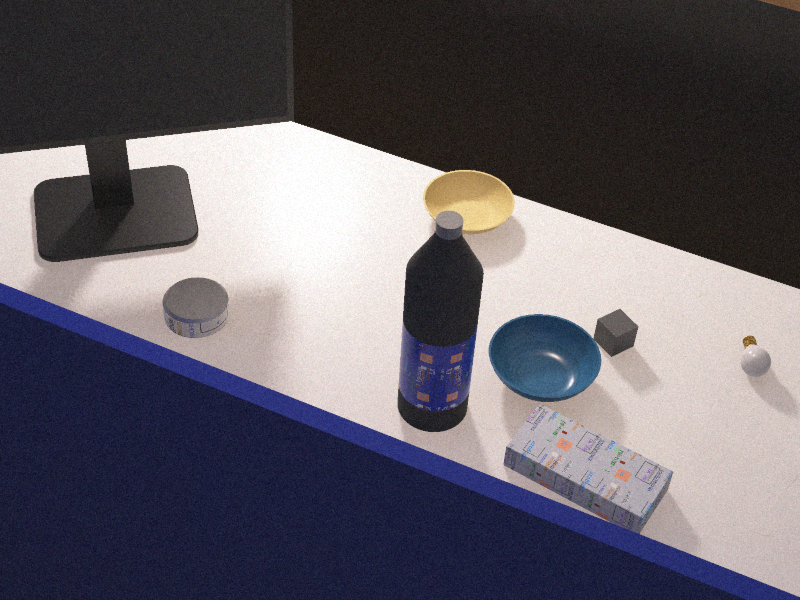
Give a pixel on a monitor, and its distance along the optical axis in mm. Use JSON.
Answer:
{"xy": [129, 93], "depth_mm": 1740}

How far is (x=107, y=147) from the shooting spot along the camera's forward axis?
1.80 m

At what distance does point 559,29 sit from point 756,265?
537 millimetres

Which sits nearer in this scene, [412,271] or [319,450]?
[319,450]

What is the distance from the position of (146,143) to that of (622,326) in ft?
2.54

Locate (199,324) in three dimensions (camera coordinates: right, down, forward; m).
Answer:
(-0.257, 0.031, 1.701)

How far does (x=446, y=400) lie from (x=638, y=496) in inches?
9.88

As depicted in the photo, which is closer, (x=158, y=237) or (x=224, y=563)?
(x=224, y=563)

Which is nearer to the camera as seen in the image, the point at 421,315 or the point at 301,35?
the point at 421,315

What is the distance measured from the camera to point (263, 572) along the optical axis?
1264mm

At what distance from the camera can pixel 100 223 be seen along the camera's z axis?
1855 mm

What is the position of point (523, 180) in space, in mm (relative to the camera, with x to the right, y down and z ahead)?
(222, -215, 2387)

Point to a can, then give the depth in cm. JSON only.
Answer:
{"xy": [196, 307], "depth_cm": 171.4}

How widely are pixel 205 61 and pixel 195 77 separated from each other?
28 millimetres

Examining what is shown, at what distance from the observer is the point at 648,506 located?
152.1 cm

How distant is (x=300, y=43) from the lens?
7.889 ft

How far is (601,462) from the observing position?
156.2 cm

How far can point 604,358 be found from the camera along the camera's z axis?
173.0 cm

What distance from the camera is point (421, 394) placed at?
1.59m
